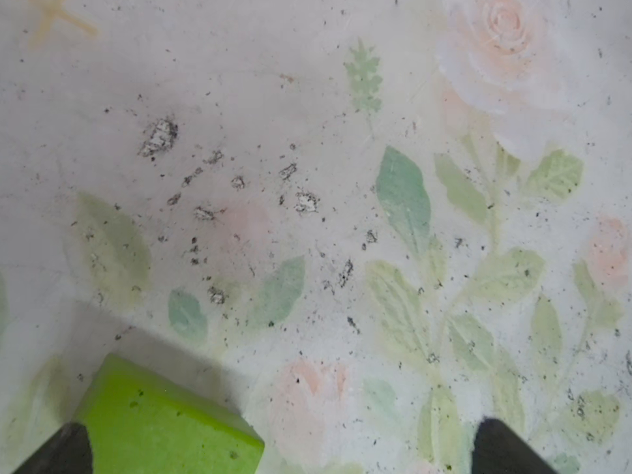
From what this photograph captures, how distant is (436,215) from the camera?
23.6 centimetres

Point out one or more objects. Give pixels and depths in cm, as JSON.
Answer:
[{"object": "lime-green block", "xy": [169, 445], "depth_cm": 14.8}]

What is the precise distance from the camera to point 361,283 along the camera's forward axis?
0.215 meters

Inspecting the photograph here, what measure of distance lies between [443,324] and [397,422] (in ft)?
0.168

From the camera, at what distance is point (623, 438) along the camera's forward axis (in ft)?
0.977

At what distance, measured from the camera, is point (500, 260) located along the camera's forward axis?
25.6 cm

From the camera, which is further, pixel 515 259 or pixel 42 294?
pixel 515 259

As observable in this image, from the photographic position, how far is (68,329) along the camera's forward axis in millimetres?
159

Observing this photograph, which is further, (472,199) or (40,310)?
(472,199)

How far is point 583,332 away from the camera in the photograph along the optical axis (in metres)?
0.284

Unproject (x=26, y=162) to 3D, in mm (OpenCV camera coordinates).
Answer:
(-106, -26, 152)

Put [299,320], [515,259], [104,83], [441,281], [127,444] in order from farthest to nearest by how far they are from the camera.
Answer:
[515,259]
[441,281]
[299,320]
[104,83]
[127,444]

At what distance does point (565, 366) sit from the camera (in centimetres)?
27.6

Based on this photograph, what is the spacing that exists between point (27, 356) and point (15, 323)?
0.039 feet

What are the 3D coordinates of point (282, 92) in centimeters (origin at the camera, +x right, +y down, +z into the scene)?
(-1.6, -6.3, 19.8)

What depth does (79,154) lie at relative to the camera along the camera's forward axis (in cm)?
16.0

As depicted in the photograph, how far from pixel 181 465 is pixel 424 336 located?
0.426 ft

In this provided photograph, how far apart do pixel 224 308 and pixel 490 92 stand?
0.623 ft
